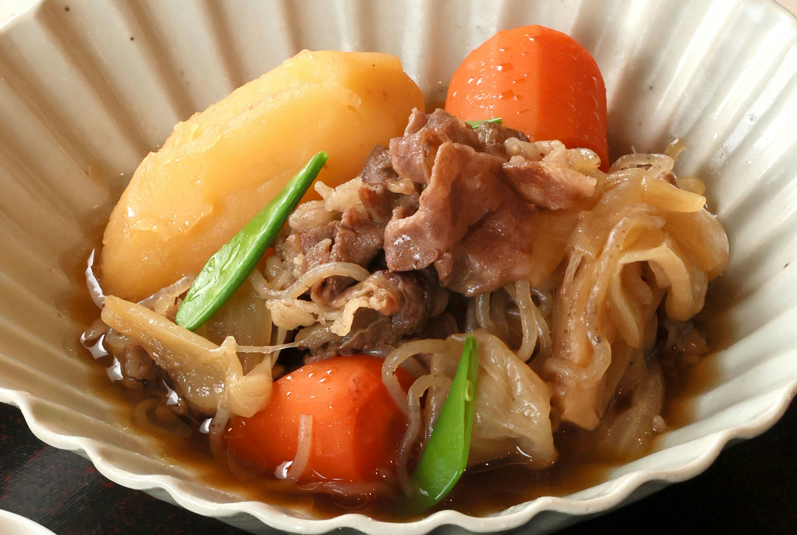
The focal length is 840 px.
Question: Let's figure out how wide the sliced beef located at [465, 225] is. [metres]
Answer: Approx. 0.025 m

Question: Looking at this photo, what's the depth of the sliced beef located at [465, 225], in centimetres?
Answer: Approx. 15.4 cm

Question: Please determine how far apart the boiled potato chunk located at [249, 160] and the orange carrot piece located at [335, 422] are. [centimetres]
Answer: Approx. 5.5 cm

